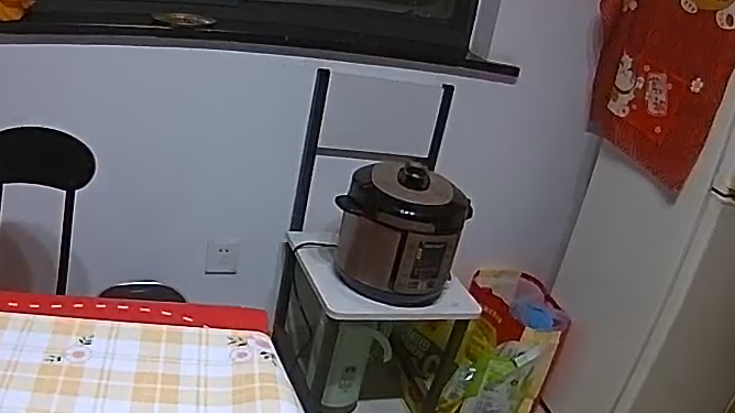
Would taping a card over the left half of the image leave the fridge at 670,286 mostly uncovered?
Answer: yes
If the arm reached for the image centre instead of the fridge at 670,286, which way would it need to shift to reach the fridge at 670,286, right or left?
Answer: right
